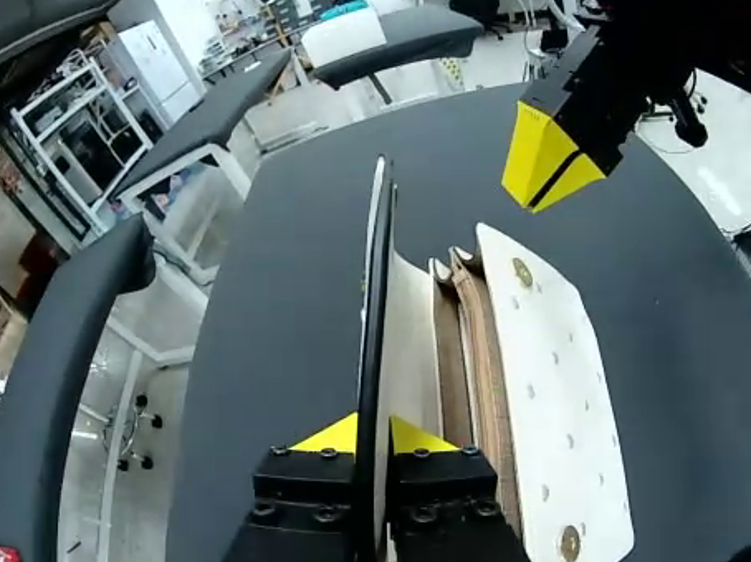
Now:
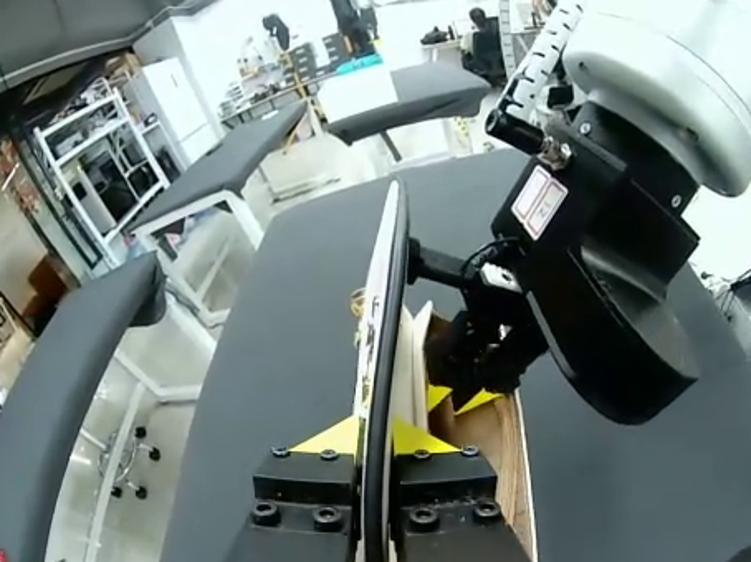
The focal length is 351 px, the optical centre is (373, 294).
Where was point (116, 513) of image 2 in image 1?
[125, 485]
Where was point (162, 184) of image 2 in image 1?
[146, 146]
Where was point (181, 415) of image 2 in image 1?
[180, 379]
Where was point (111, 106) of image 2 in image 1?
[89, 76]
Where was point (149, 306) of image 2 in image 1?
[138, 274]
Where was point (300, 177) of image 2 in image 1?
[286, 127]
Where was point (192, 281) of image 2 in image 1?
[182, 240]
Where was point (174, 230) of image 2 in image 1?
[160, 190]
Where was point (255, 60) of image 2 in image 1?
[235, 14]
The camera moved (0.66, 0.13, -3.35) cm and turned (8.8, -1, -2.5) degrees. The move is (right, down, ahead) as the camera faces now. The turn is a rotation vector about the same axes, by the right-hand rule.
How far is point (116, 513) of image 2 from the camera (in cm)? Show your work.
Match in image 1: (125, 485)
Lens distortion: too large to triangulate
Estimated depth ≈ 108.4 cm
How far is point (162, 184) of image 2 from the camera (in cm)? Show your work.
Match in image 1: (146, 146)
Lens distortion: too large to triangulate
Estimated depth ≈ 320.6 cm
